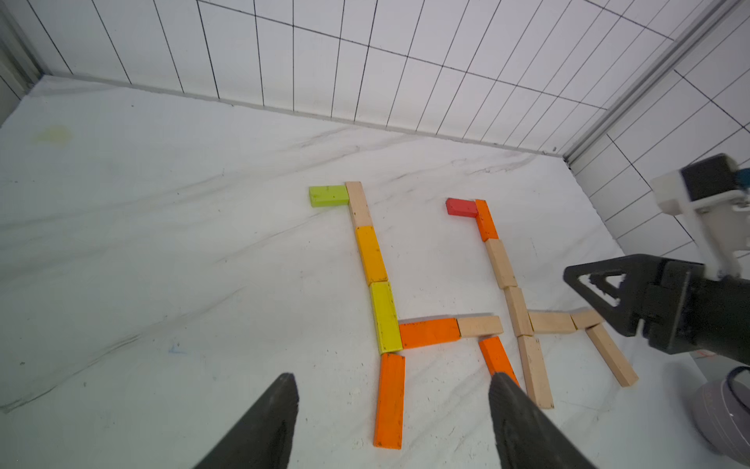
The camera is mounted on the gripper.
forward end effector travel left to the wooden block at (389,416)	11.5 cm
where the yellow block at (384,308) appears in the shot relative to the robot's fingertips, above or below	above
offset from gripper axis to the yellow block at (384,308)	0.5 cm to the left, 15.5 cm down
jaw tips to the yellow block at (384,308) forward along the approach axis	21.4 cm
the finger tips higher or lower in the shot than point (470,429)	higher
